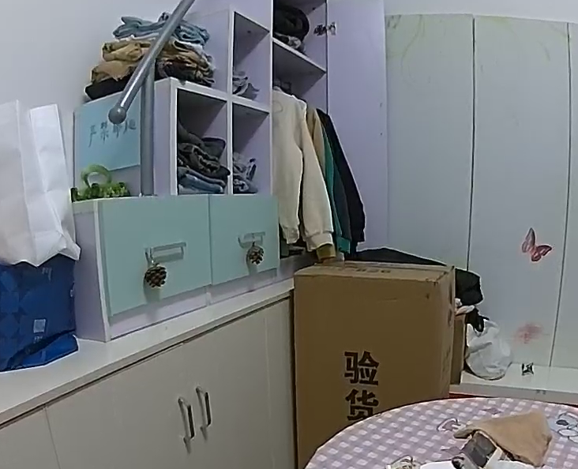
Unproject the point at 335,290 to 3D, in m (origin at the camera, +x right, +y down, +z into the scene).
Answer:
(0.137, 0.161, 1.403)

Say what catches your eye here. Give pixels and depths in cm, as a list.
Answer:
- cardboard box (376, 352): 136.1 cm

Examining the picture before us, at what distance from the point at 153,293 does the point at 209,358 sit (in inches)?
7.96

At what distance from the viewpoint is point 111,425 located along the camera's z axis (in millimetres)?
812

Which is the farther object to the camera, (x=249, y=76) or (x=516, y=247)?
(x=516, y=247)

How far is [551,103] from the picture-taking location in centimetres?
174.3

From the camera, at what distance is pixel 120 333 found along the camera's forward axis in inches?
39.09

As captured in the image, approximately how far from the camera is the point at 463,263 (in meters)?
1.923

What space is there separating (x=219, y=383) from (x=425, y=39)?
164.7cm

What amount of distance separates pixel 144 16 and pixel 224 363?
1.212 m

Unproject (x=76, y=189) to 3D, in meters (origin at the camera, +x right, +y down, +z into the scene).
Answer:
(-0.566, -0.141, 1.216)

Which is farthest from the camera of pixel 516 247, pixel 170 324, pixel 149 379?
pixel 516 247

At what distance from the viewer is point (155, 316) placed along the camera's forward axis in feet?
3.609

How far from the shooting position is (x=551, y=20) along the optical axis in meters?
1.719

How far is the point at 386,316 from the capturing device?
4.408 feet

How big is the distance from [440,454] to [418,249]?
1.472 m

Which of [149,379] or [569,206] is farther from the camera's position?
[569,206]

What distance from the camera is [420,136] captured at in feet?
6.479
